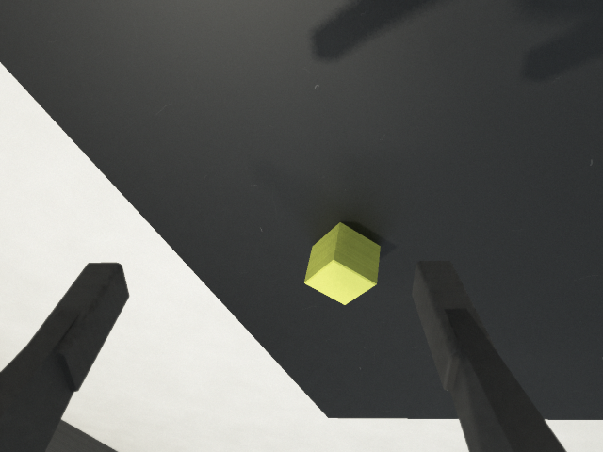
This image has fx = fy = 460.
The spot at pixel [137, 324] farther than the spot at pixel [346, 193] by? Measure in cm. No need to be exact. 16 centimeters
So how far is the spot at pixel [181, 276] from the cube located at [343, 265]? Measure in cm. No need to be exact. 15 centimeters
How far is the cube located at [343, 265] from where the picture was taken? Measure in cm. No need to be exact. 25 centimeters
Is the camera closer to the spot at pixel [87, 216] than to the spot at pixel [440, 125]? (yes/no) no
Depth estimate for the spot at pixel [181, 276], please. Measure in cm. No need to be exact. 35 centimeters
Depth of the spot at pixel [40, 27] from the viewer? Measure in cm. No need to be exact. 22 centimeters
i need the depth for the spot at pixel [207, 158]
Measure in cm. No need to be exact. 26 centimeters
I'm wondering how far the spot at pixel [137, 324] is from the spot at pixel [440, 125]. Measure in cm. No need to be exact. 33 centimeters
